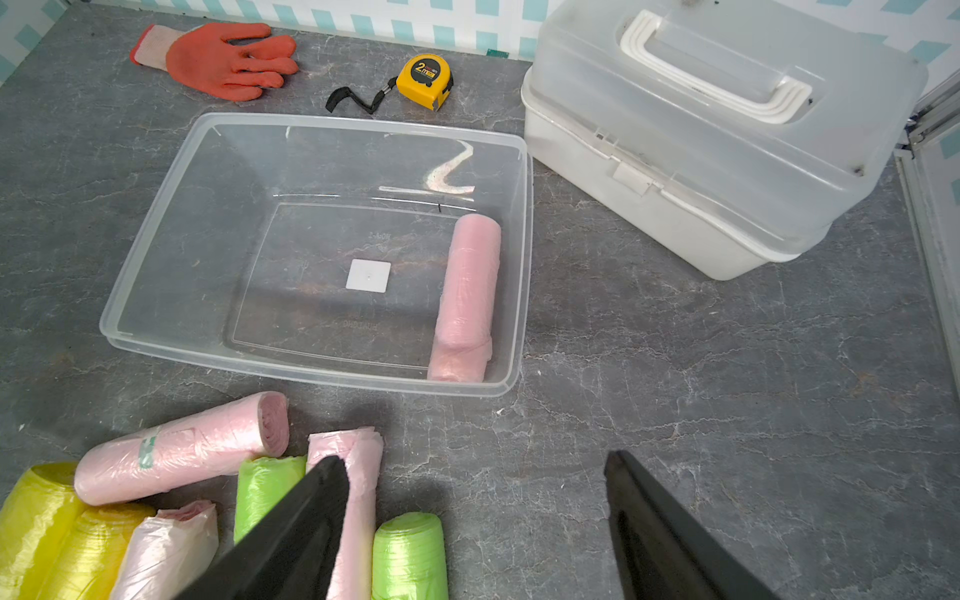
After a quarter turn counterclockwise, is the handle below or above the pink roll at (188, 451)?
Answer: above
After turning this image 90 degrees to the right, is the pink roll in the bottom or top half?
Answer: top
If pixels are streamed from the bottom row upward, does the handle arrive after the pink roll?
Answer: yes
